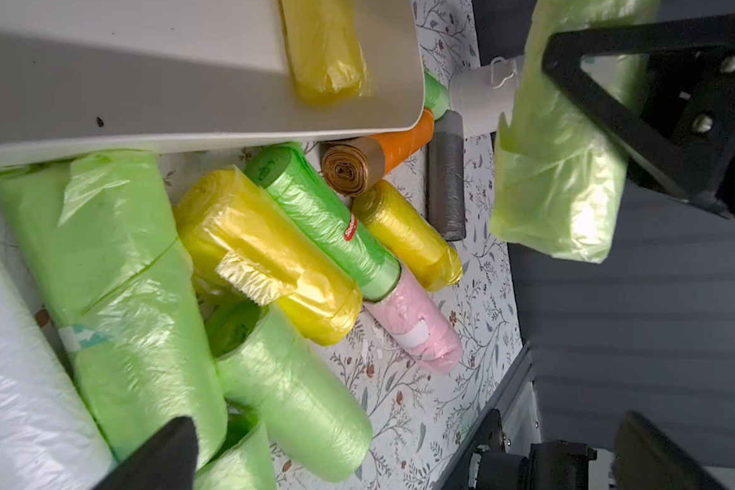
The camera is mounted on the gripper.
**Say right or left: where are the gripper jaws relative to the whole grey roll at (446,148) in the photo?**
Left

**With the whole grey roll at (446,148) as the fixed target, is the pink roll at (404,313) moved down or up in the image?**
Up

